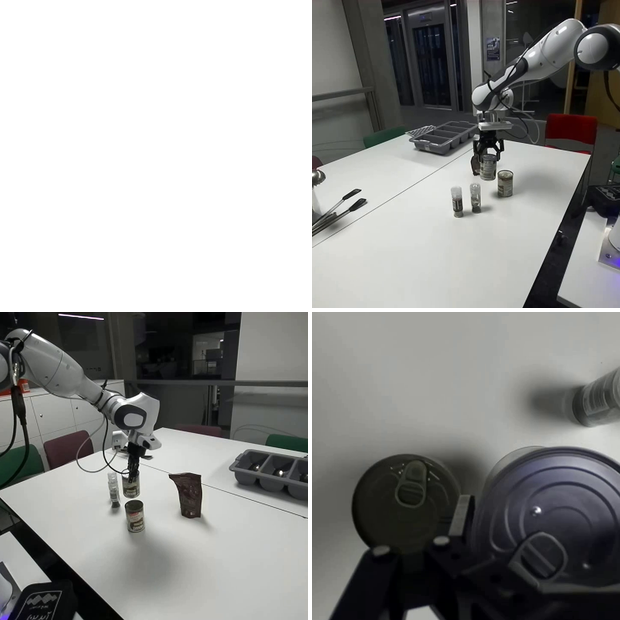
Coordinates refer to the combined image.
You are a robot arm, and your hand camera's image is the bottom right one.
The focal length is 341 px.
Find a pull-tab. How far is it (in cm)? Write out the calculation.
Position in the image: (540, 558)
Opposite edges: (522, 542), (556, 576)
Apparent span = sqrt((556 - 522)^2 + (576 - 542)^2) = 48 px
Physical span: about 2.0 cm
Distance from the camera = focal length * physical span / apparent span = 341 * 2.0 / 48 = 14.2 cm
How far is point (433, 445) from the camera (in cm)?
33.9
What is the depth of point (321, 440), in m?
0.33
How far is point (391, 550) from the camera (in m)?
0.11
